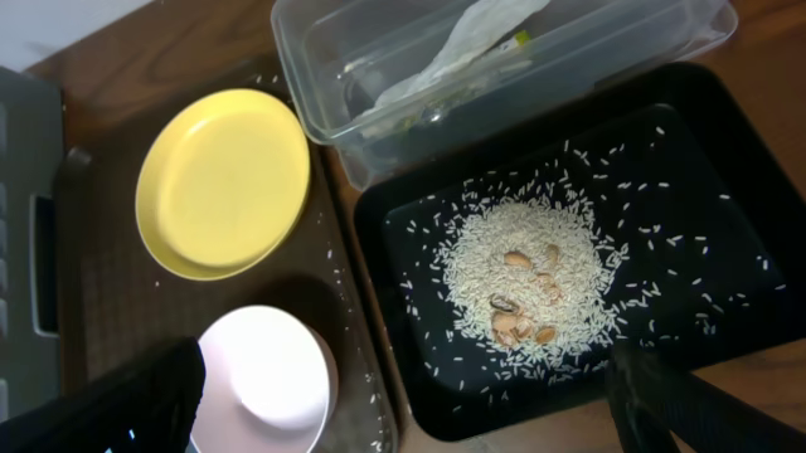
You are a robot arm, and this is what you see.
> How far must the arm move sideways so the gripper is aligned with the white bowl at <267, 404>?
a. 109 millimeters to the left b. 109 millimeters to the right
a
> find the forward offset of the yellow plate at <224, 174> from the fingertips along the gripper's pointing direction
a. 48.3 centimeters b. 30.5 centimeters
b
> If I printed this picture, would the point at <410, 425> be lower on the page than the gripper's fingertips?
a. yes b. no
a
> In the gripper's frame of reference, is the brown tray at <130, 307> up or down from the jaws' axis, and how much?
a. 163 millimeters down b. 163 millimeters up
a
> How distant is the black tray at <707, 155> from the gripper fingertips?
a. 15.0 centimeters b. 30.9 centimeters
b
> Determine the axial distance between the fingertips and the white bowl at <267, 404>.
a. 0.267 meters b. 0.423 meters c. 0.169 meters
c
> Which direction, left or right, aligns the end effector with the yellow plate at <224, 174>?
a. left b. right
a
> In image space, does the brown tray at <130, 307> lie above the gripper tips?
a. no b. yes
b
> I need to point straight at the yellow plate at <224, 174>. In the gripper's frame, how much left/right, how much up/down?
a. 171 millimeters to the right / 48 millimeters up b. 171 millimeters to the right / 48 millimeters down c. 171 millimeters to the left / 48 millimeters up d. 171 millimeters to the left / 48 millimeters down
d
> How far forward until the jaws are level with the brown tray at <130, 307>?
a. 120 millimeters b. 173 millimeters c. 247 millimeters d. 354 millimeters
c
